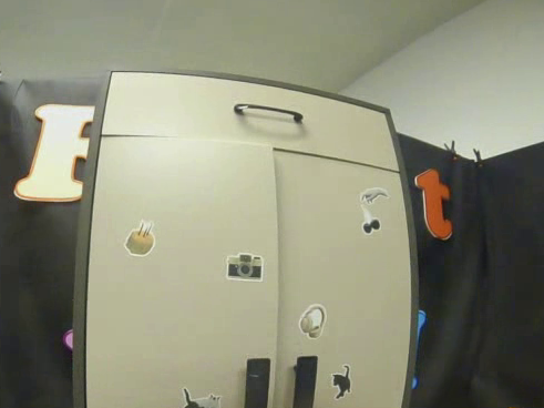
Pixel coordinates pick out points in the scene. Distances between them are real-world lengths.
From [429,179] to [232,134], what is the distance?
31.36 inches

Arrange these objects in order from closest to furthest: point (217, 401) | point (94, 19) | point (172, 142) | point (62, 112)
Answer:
point (217, 401) < point (172, 142) < point (62, 112) < point (94, 19)

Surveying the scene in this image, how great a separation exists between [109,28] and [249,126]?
6.724ft

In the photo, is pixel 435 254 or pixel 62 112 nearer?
pixel 62 112

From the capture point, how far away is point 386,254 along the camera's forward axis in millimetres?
523

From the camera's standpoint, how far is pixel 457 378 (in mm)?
934

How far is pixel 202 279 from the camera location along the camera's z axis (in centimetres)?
41.4

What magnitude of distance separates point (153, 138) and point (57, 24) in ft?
7.062

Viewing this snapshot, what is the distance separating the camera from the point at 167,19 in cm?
193.4

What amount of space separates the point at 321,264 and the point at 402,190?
0.759ft

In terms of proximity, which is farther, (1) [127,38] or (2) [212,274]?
(1) [127,38]

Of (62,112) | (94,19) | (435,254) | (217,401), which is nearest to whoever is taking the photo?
(217,401)

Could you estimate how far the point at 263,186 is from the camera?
492 mm

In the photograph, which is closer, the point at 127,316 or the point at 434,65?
the point at 127,316

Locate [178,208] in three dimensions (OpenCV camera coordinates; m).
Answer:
(-0.117, 0.006, 0.440)

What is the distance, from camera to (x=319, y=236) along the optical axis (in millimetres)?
490

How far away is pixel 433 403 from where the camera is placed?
87.2cm

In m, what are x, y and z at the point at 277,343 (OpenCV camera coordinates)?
(0.013, 0.195, 0.414)

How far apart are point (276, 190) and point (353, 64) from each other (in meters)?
2.236

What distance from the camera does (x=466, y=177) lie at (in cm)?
118.8

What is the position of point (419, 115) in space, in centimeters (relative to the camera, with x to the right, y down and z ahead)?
(96.9, -67.5, 209.5)

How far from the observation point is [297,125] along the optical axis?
58.5 centimetres

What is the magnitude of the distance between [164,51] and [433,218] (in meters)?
2.062
